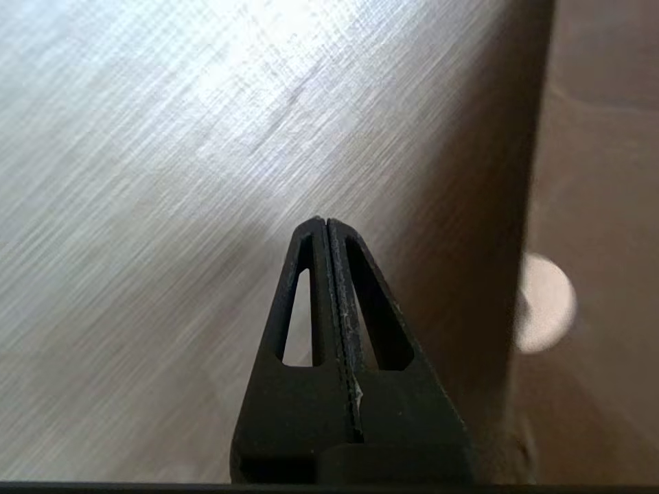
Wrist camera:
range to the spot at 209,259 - 14.0 cm
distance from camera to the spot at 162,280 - 13.5 cm
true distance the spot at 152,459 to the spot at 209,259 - 8.8 cm
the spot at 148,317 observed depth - 13.7 cm
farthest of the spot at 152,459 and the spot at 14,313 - the spot at 152,459
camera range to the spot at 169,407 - 15.7 cm
